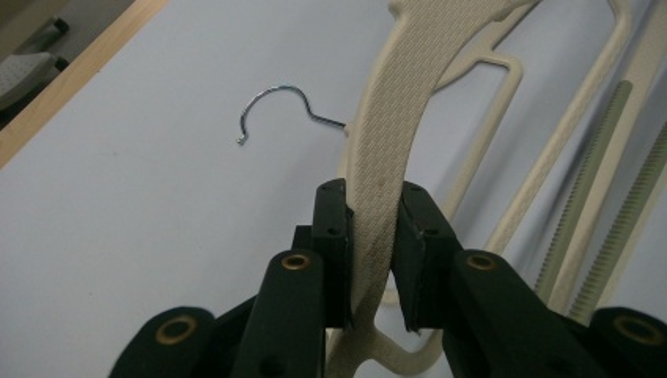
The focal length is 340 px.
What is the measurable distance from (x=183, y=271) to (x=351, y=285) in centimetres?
14.0

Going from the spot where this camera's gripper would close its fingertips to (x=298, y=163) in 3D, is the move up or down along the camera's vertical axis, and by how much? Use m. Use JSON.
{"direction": "up", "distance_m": 0.023}

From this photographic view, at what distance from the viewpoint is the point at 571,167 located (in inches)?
6.35

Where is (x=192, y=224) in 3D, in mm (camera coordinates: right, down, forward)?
(-85, 21, 205)

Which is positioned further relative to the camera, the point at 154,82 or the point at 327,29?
the point at 154,82

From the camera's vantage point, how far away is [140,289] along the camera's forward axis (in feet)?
0.638

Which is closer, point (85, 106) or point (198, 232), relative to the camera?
point (198, 232)

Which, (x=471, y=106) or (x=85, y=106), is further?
(x=85, y=106)

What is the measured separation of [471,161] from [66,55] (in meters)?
1.964

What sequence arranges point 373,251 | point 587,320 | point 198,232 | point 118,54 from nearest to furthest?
point 373,251
point 587,320
point 198,232
point 118,54

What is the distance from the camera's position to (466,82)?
0.198 metres

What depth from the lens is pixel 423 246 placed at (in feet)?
0.242

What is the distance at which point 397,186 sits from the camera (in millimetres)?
84

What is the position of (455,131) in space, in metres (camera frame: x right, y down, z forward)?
(0.066, -0.031, 0.186)

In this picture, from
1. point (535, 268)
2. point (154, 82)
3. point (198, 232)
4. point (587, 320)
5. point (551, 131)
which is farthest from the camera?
point (154, 82)

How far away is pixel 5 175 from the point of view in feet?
0.902

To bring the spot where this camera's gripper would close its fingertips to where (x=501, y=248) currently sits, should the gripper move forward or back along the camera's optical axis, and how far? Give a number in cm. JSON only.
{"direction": "forward", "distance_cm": 3.7}

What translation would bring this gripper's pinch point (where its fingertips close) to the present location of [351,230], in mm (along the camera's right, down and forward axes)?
(-5, 3, -29)

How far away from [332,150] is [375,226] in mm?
121

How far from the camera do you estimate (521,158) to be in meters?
0.170

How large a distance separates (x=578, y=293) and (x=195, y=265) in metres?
0.186

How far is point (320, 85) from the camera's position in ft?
0.744

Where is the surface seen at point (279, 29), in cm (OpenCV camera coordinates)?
(-4.3, -12.4, 26.4)

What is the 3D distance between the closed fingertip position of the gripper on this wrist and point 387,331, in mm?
65

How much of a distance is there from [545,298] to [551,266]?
0.55 inches

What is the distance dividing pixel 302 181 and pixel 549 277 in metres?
0.129

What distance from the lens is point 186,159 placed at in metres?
0.229
